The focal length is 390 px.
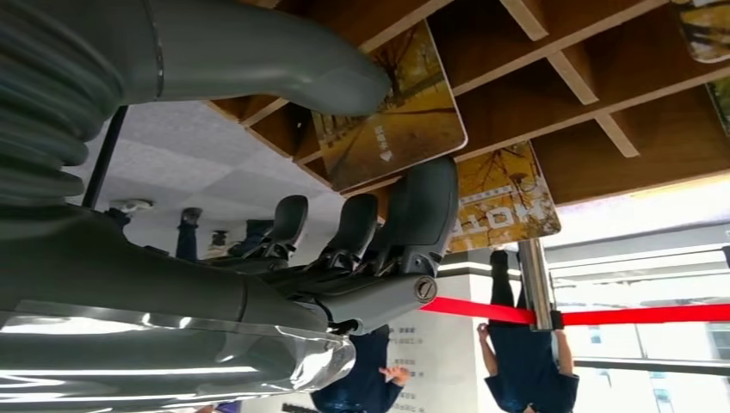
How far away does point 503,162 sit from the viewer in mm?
187

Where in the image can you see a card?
(395, 120)
